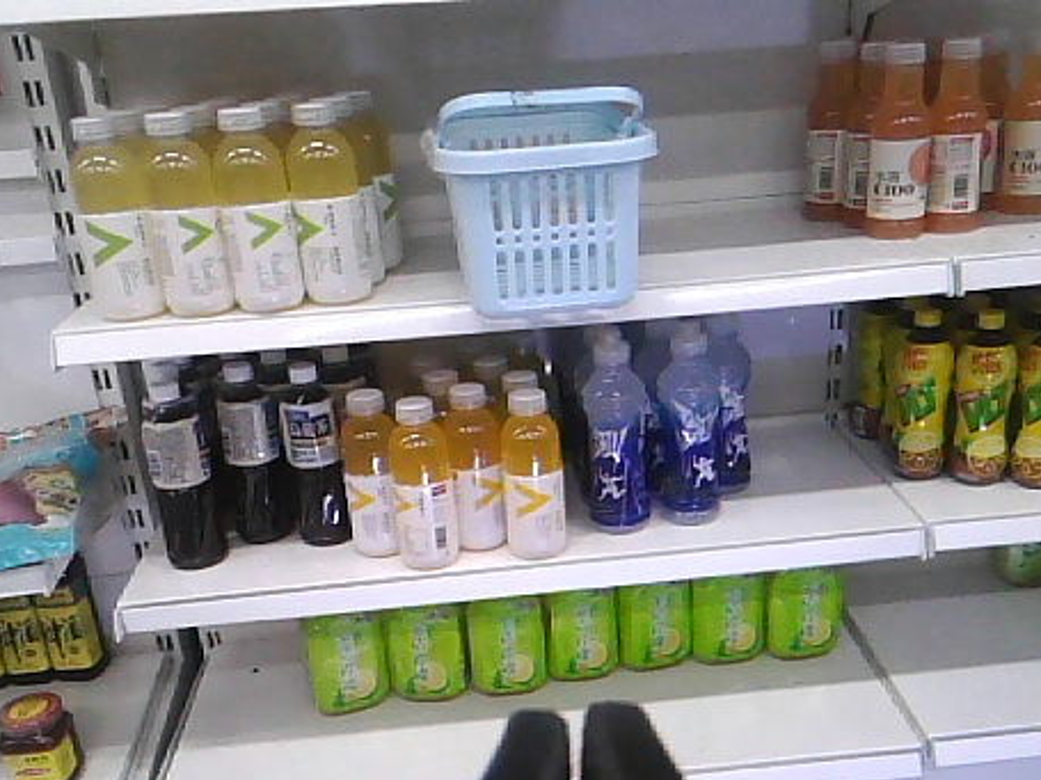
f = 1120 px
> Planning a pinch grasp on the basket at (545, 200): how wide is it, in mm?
I'd put it at 168 millimetres.
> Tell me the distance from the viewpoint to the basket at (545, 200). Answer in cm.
It's 98 centimetres away.
